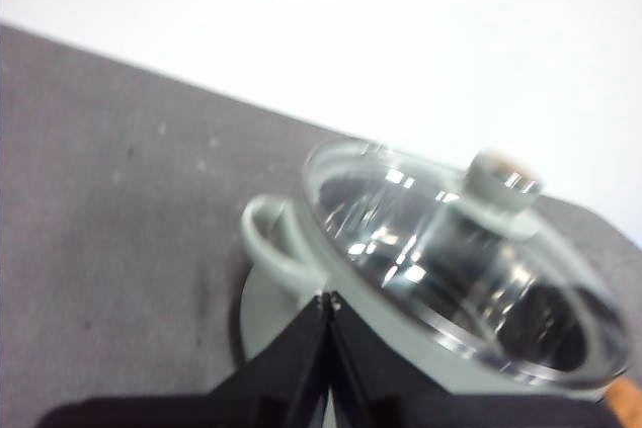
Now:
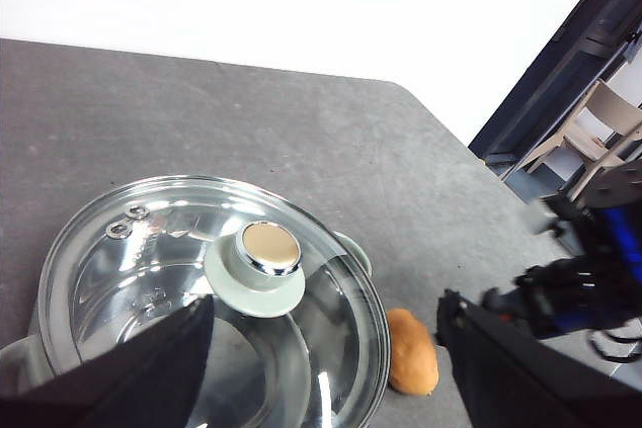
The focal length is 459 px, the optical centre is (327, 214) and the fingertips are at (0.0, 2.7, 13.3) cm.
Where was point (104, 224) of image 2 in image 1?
[351, 152]
